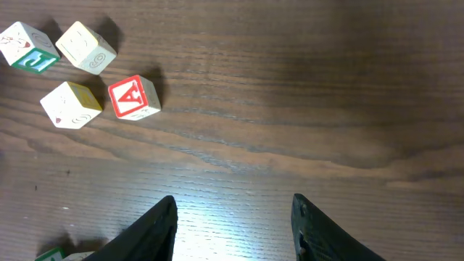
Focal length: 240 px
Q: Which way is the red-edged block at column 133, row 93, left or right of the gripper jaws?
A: left
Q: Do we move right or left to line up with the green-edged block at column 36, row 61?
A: left
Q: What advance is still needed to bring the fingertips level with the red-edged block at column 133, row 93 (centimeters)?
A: about 12cm
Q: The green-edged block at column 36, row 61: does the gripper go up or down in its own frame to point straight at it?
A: up
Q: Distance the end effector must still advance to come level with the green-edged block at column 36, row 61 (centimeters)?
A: about 16cm
